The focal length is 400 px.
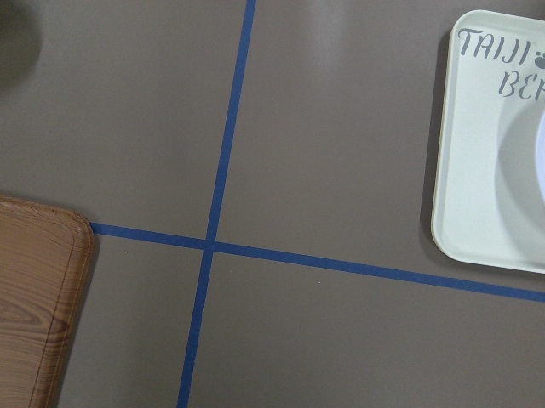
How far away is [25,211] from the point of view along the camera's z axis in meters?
0.374

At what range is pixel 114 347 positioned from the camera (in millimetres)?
375

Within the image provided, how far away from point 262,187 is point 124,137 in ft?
0.485

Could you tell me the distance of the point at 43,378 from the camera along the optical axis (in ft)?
1.185

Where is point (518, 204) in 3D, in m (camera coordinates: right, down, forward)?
(0.252, -0.002, 0.406)

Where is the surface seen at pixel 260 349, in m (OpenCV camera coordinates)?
(-0.012, 0.138, 0.380)

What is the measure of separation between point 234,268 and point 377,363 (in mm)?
167

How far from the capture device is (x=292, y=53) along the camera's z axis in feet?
1.370

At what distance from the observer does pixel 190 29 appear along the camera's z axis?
41.6cm

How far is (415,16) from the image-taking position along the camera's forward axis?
429 millimetres

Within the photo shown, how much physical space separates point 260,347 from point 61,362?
0.611 feet

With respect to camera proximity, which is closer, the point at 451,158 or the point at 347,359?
the point at 347,359

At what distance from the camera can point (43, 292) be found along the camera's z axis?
36.5 cm

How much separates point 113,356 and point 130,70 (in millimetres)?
285

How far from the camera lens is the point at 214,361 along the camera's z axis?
37.7 cm

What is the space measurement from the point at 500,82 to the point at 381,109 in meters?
0.134

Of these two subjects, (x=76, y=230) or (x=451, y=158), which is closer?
(x=76, y=230)

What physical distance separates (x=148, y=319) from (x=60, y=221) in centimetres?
12.5

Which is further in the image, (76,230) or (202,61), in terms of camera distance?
(202,61)

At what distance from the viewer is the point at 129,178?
0.394 m

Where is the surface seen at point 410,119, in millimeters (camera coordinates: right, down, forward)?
(144, -91, 414)
